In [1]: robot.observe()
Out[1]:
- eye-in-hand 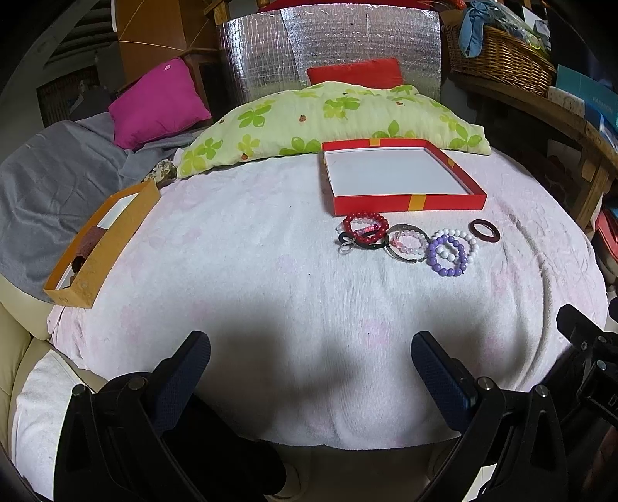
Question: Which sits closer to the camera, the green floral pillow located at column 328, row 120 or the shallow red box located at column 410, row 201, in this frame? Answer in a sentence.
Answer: Of the green floral pillow located at column 328, row 120 and the shallow red box located at column 410, row 201, the shallower in depth is the shallow red box.

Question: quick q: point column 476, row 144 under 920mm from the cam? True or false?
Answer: True

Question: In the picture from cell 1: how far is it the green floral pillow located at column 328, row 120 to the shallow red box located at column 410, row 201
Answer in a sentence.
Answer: The shallow red box located at column 410, row 201 lies at a distance from the green floral pillow located at column 328, row 120 of about 328mm.

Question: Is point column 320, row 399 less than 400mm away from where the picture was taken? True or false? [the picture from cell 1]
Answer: True

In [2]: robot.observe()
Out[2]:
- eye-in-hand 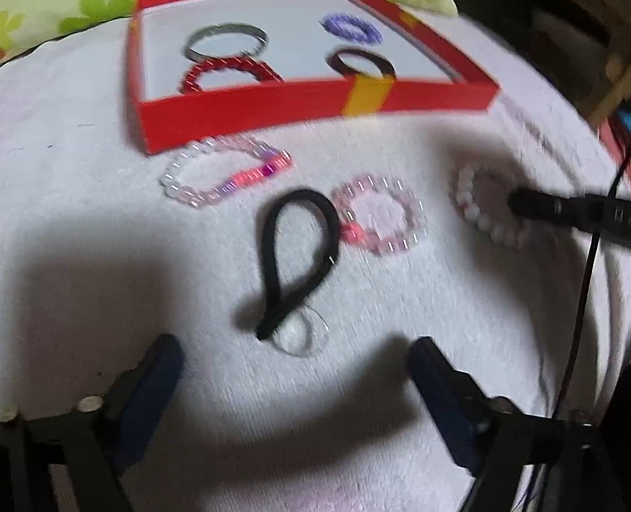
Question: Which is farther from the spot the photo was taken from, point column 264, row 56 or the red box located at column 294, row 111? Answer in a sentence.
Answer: Of point column 264, row 56 and the red box located at column 294, row 111, the one farther from the camera is point column 264, row 56.

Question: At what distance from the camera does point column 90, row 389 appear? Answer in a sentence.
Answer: The distance from the camera to point column 90, row 389 is 91mm.

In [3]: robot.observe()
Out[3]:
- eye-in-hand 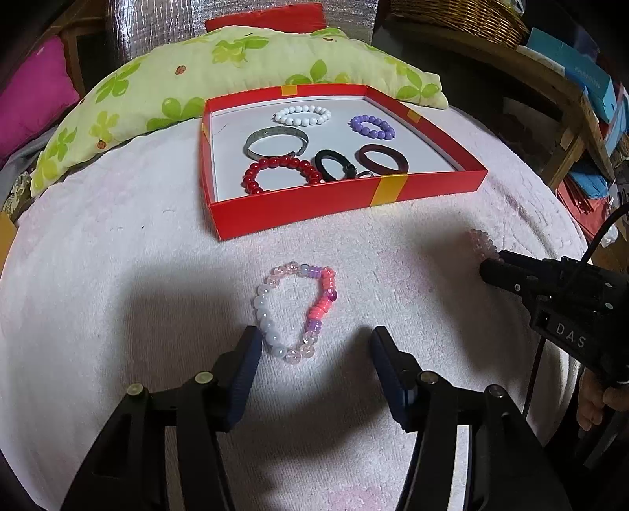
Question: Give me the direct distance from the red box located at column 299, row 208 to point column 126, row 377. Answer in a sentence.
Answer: Between the red box located at column 299, row 208 and point column 126, row 377, the distance is 154mm.

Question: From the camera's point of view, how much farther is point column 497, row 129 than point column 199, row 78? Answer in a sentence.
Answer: Point column 497, row 129 is farther from the camera than point column 199, row 78 by 311mm.

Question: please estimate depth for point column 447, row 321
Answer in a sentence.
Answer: The distance between the camera and point column 447, row 321 comes out to 131mm.

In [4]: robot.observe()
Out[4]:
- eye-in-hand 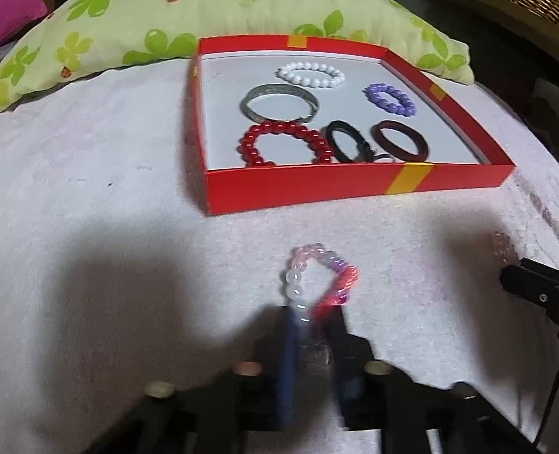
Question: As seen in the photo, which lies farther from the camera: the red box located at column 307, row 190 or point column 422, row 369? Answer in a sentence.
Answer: Given the red box located at column 307, row 190 and point column 422, row 369, the farther one from the lens is the red box located at column 307, row 190.

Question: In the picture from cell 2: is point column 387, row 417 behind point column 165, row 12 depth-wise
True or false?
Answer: False

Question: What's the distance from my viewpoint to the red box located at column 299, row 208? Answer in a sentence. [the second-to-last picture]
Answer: The camera sees the red box located at column 299, row 208 at a depth of 154mm.

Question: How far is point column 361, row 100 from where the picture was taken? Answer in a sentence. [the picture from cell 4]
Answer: Point column 361, row 100 is at a depth of 251mm.

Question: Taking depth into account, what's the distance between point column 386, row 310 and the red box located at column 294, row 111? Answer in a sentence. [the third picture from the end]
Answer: The Euclidean distance from point column 386, row 310 to the red box located at column 294, row 111 measures 111mm.

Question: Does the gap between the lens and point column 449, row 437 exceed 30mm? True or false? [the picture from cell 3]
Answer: True

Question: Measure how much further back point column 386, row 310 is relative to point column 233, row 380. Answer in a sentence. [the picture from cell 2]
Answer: Along the optical axis, point column 386, row 310 is offset behind point column 233, row 380 by 22mm.

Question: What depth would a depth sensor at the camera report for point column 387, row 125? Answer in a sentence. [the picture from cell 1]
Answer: The camera is separated from point column 387, row 125 by 478mm.

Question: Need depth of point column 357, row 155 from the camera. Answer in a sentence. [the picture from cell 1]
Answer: Point column 357, row 155 sits 479mm from the camera.

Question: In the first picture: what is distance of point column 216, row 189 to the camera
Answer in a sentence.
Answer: The distance between the lens and point column 216, row 189 is 469mm.

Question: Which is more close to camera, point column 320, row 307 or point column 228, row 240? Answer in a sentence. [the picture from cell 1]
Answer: Comparing how far point column 320, row 307 and point column 228, row 240 are from the camera, the nearer is point column 320, row 307.

